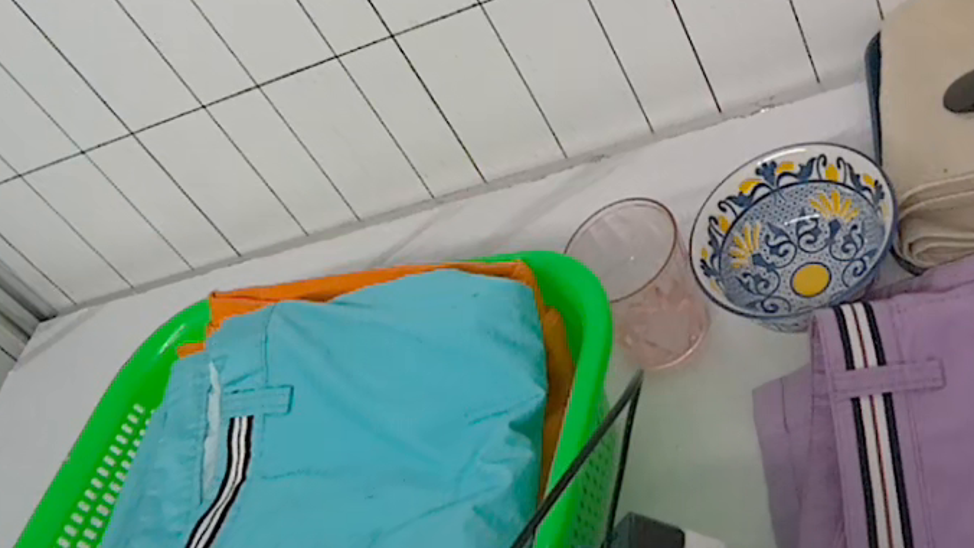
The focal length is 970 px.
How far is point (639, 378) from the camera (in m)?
0.571
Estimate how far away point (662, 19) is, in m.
0.705
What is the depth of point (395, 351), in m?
0.531
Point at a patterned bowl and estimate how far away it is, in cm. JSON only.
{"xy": [796, 222], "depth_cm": 59.8}
